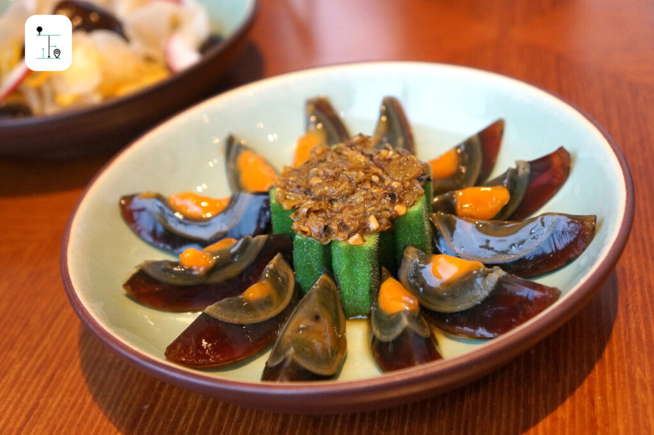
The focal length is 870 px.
longest extent of the brown savory sauce (cm):
6
object length the century egg slice near x=209, y=281 (cm):
6
camera-to-brown savory sauce distance (cm):
32
